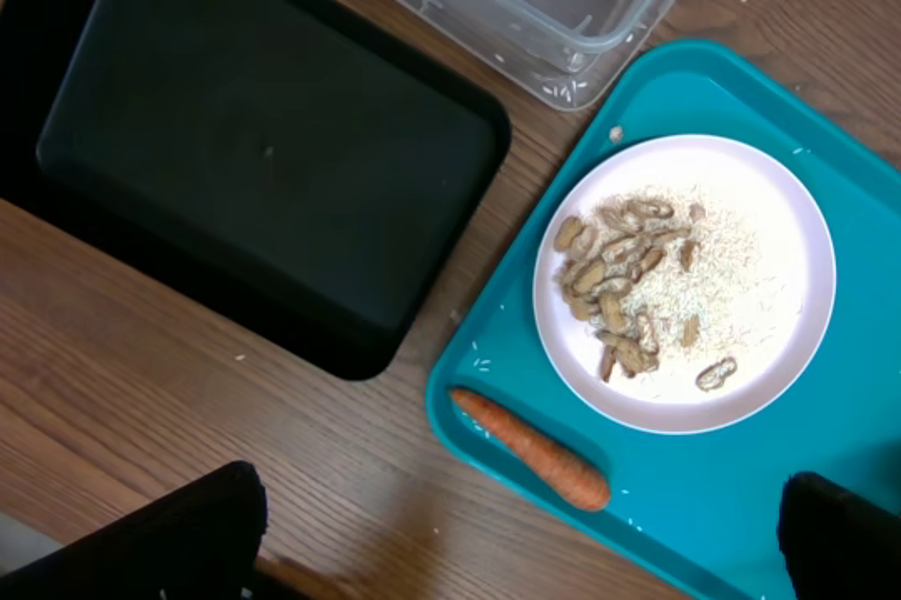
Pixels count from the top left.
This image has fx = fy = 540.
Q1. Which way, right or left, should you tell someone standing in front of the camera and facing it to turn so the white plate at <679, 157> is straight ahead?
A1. left

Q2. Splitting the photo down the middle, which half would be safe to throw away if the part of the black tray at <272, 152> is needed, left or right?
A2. right

